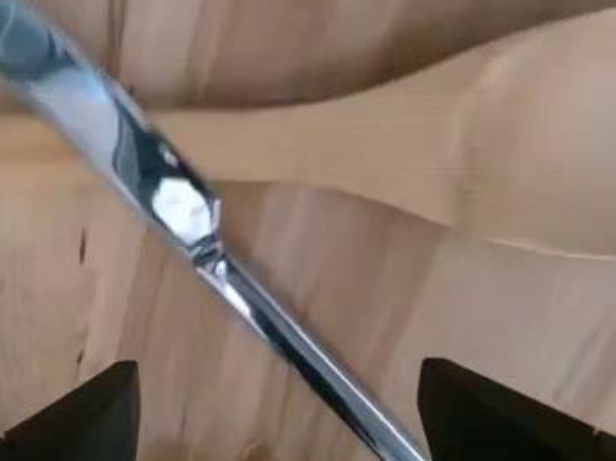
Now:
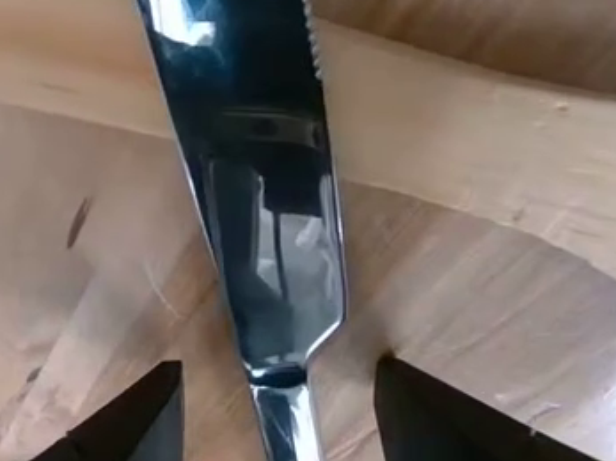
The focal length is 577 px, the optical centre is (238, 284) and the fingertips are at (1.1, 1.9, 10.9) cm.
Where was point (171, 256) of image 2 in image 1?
[136, 251]
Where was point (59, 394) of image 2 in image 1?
[99, 365]
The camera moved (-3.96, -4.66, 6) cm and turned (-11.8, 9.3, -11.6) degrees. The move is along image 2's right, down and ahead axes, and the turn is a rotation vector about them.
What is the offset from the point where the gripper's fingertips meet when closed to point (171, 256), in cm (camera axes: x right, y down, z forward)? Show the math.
Same point in image 1: (136, 251)
Lens distortion: small
With the camera's turn undone = (136, 251) rotated by (11.8, -9.3, 11.6) degrees = (52, 93)
Shift in y = 93 − 256 = -163 px
Pixels from centre = 93 − 284 = -191 px
Depth = (focal length × move down − pixels from centre × move ahead) / shift = (577 × (-4.66) − (-191) × 6) / (-163) = (-2688.82 − (-1146)) / (-163) = -1542.82 / (-163) = 9.5 cm
Right of the camera = (x − centre x) × depth / focal length = (171 − 238) × 9.5 / 577 = -1.1 cm
Down from the camera = (y − centre y) × depth / focal length = (256 − 284) × 9.5 / 577 = -0.5 cm
From the fingertips = (right, down, depth) − fingertips = (-1.1, -0.5, 9.5) − (1.1, 1.9, 10.9) = (-2.2, -2.4, -1.4) cm
If I closed now, would that point be between the fingertips? no
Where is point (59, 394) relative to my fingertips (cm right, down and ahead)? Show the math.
Same point in image 1: (99, 365)
Lens distortion: small
With the camera's turn undone = (99, 365) rotated by (11.8, -9.3, 11.6) degrees = (-6, 206)
Shift in y = 206 − 394 = -188 px
Pixels from centre = 206 − 284 = -78 px
Depth = (focal length × move down − pixels from centre × move ahead) / shift = (577 × (-4.66) − (-78) × 6) / (-188) = (-2688.82 − (-468)) / (-188) = -2220.82 / (-188) = 11.8 cm
Right of the camera = (x − centre x) × depth / focal length = (59 − 238) × 11.8 / 577 = -3.7 cm
Down from the camera = (y − centre y) × depth / focal length = (394 − 284) × 11.8 / 577 = 2.2 cm
From the fingertips = (right, down, depth) − fingertips = (-3.7, 2.2, 11.8) − (1.1, 1.9, 10.9) = (-4.8, 0.3, 0.9) cm
If I closed now, would that point be between the fingertips? maybe
